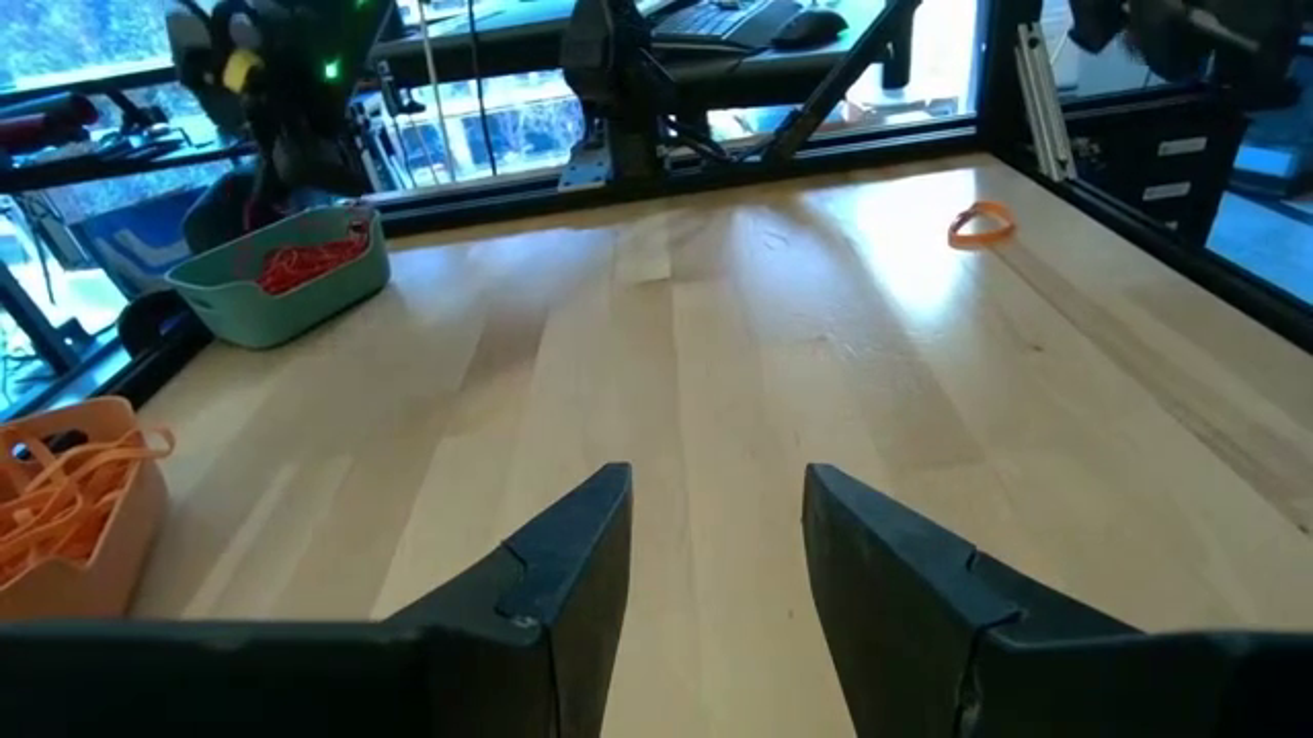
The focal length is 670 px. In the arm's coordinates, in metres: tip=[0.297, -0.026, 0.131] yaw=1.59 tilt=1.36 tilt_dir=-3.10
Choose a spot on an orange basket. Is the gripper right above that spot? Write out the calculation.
Orange basket: pixel (85, 493)
Going straight down, the gripper lands: below the image
Error right in the image: about -0.308 m
Error up in the image: about 0.159 m
Image right, in the arm's axes = (cos(yaw), sin(yaw)) = (cos(1.59), sin(1.59)) = (-0.019, 1.000)
Image up, in the arm's axes = (-sin(yaw), cos(yaw)) = (-1.000, -0.019)
Move = error right * image right + error up * image up = -0.308 * (-0.019, 1.000) + 0.159 * (-1.000, -0.019) = (-0.153, -0.311) m
New position = tip + move = (0.297, -0.026) + (-0.153, -0.311) = (0.144, -0.337) m
Length of the move = sqrt((-0.153)^2 + (-0.311)^2) = 0.347 m
Lined up (within 0.02 m)? 0.347 >= 0.02, so no
